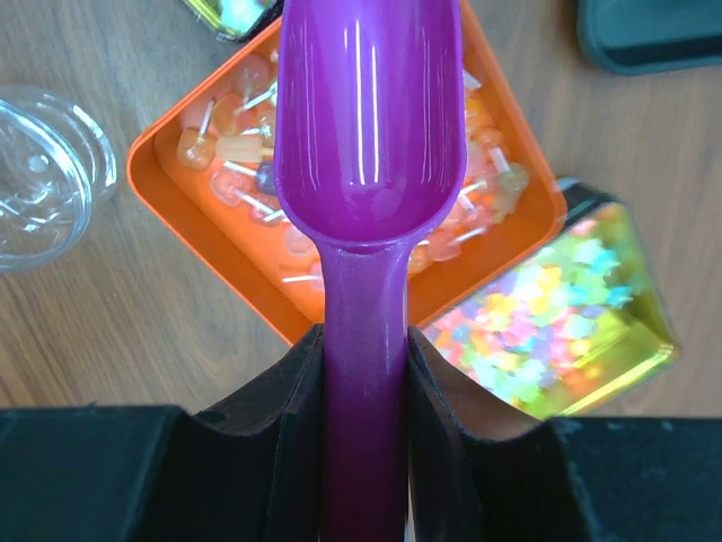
lens-to-spot at pixel (423, 486) distance ... 8.2 cm.
lens-to-spot at pixel (421, 92) distance ... 14.9 cm.
lens-to-spot at pixel (63, 260) distance ... 28.4 cm.
